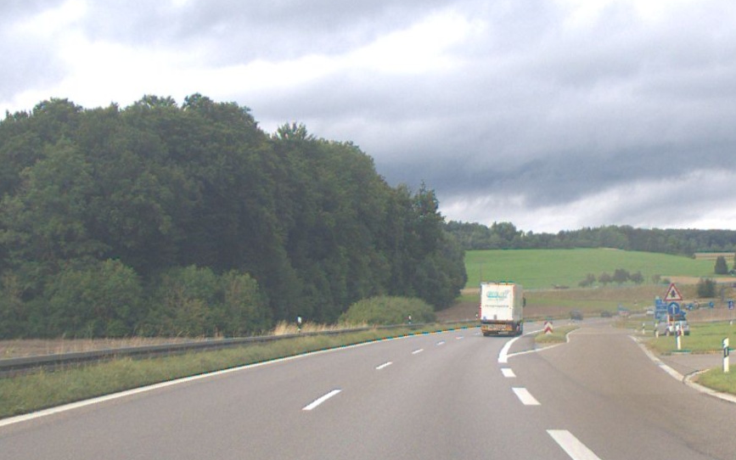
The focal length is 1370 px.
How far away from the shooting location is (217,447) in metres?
15.7

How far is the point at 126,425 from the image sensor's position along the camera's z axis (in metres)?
18.5

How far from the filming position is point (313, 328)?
214 feet

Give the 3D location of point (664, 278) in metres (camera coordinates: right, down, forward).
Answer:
(16.56, 2.58, 75.75)

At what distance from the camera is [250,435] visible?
17.2 m

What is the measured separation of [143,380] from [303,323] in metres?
30.0

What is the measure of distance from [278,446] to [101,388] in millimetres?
10712

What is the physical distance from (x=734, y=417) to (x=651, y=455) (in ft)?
20.1

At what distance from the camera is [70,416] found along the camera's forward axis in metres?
20.5

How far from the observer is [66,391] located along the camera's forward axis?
77.6 ft

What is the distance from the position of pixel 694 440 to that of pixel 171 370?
17.4 metres

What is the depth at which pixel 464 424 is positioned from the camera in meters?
19.3

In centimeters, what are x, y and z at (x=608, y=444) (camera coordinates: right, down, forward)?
(291, 247, 1637)

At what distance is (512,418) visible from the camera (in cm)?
2067

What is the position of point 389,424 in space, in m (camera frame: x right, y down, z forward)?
(0.30, 2.60, 19.10)

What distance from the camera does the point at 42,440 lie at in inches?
648

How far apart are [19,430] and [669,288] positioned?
6123 centimetres
